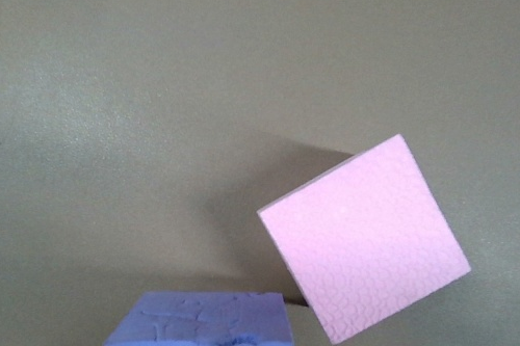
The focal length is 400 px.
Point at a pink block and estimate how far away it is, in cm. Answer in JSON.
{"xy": [366, 242], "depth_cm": 15.1}
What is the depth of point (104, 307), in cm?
22.0
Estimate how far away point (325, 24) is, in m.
0.206
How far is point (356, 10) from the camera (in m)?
0.205
